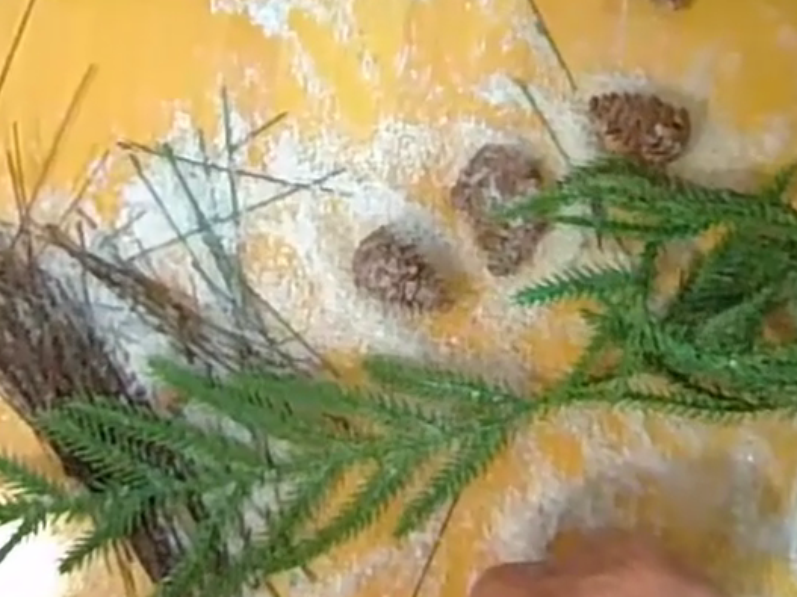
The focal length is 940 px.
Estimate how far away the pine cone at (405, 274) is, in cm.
32.9
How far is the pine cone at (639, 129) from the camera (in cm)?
32.8
